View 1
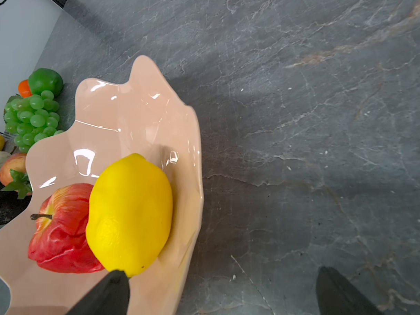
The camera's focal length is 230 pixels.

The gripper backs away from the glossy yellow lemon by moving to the right.
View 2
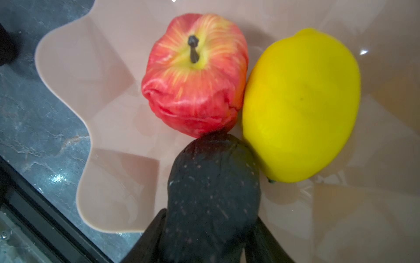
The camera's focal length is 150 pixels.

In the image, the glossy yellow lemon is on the right.
